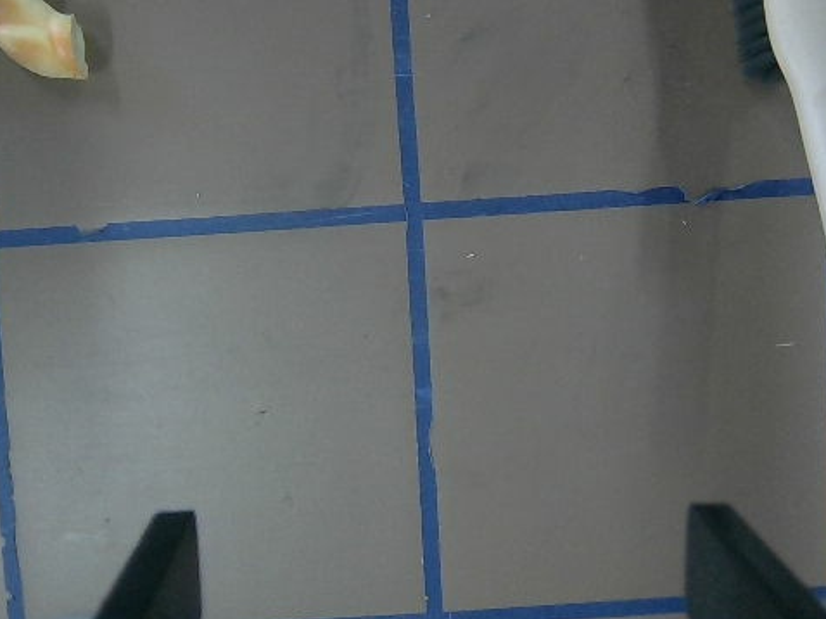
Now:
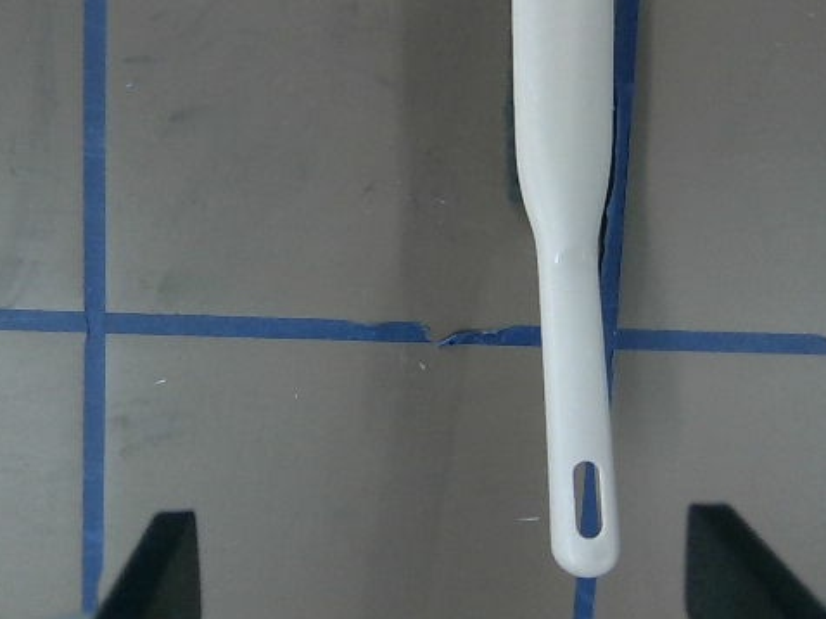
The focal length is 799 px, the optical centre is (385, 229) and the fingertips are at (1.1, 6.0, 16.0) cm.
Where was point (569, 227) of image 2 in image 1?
[823, 71]
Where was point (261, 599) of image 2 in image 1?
[567, 434]
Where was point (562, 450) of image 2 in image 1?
out of view
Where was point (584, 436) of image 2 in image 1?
out of view
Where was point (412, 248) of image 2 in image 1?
[666, 124]
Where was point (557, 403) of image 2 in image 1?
out of view
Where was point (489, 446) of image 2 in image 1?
[747, 284]
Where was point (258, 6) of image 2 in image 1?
out of view
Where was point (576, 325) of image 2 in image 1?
out of view
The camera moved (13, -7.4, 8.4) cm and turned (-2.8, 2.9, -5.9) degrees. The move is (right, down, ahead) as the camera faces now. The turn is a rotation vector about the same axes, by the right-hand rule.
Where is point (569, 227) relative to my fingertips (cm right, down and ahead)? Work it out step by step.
Same point in image 1: (823, 71)
Lens distortion: small
With the camera's turn undone = (823, 71) rotated by (2.8, -2.9, 5.9) degrees = (791, 78)
Disparity in x = 791 - 569 = 222 px
Pixels from centre = 791 - 385 = 406 px
Depth = (focal length * move right - pixels from centre * move ahead) / disparity = (799 * 13 - 406 * 8.4) / 222 = (10387 - 3410.4) / 222 = 6976.6 / 222 = 31.4 cm
Right of the camera = (x - centre x) * depth / focal length = (569 - 385) * 31.4 / 799 = 7.2 cm
Down from the camera = (y - centre y) * depth / focal length = (227 - 229) * 31.4 / 799 = -0.1 cm
Offset = (right, down, depth) - fingertips = (7.2, -0.1, 31.4) - (1.1, 6.0, 16.0) = (6.1, -6.1, 15.4) cm
Is that point where the fingertips would close? no
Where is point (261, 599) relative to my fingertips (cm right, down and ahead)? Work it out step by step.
Same point in image 1: (567, 434)
Lens distortion: small
With the camera's turn undone = (567, 434) rotated by (2.8, -2.9, 5.9) degrees = (504, 406)
Disparity in x = 504 - 261 = 243 px
Pixels from centre = 504 - 385 = 119 px
Depth = (focal length * move right - pixels from centre * move ahead) / disparity = (799 * 13 - 119 * 8.4) / 243 = (10387 - 999.6) / 243 = 9387.4 / 243 = 38.6 cm
Right of the camera = (x - centre x) * depth / focal length = (261 - 385) * 38.6 / 799 = -6.0 cm
Down from the camera = (y - centre y) * depth / focal length = (599 - 229) * 38.6 / 799 = 17.9 cm
Offset = (right, down, depth) - fingertips = (-6.0, 17.9, 38.6) - (1.1, 6.0, 16.0) = (-7.1, 11.9, 22.6) cm
Is that point where the fingertips would close? no
